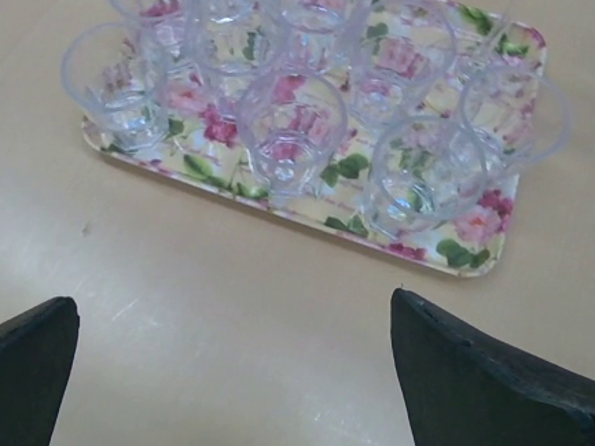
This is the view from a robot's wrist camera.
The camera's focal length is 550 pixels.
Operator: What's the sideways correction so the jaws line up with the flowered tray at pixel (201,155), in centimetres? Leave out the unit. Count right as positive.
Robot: -2.9
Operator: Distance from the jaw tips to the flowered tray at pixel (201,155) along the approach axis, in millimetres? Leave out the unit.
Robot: 208
